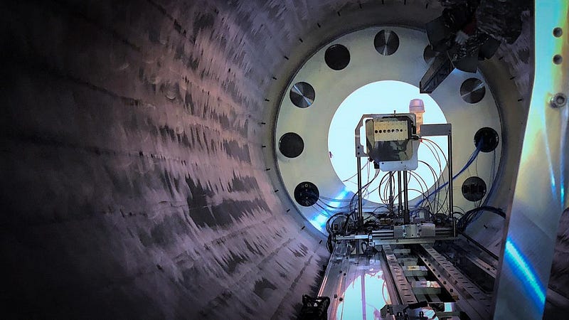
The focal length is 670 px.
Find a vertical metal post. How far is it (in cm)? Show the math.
Pixel: (451, 185)
Edges: (449, 132), (453, 236)
Size in the image = √((453 - 449)² + (236 - 132)²) = 104 px
Real size ≈ 59.9 cm
Depth = focal length × real size / size in the image = 670 × 59.9 / 104 = 385.9 cm
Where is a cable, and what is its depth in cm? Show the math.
Pixel: (459, 172)
Edges: (417, 204), (481, 141)
Size in the image = √((481 - 417)² + (204 - 141)²) = 90 px
Real size ≈ 54.7 cm
Depth = focal length × real size / size in the image = 670 × 54.7 / 90 = 407.2 cm
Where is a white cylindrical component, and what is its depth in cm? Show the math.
Pixel: (417, 112)
Edges: (415, 99), (419, 133)
Size in the image = √((419 - 415)² + (133 - 99)²) = 34 px
Real size ≈ 22.7 cm
Depth = focal length × real size / size in the image = 670 × 22.7 / 34 = 447.3 cm
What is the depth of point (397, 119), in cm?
393.7
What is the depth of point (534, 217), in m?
2.190
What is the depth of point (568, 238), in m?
2.817
